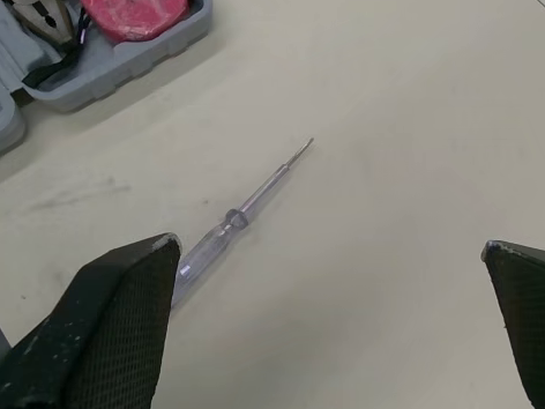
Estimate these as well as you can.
**Question:** Find the distance between pixel column 248, row 66 and the camera. A rough figure will do.
**Answer:** 0.28 meters

**Question:** Which is further into the scene, pixel column 300, row 25 or pixel column 508, row 273?
**Answer:** pixel column 300, row 25

**Question:** what is distance between pixel column 508, row 273 and pixel column 300, row 25
A rough figure will do.
**Answer:** 0.24 meters

**Question:** Is the gap between the camera and pixel column 140, row 213 smaller than 0.2 meters? Yes or no?
**Answer:** no

**Question:** What's the camera's distance to pixel column 125, row 177? A rough figure will do.
**Answer:** 0.26 meters

**Question:** How far is pixel column 8, row 32 from me, looking through this camera? A rough figure will do.
**Answer:** 0.27 meters

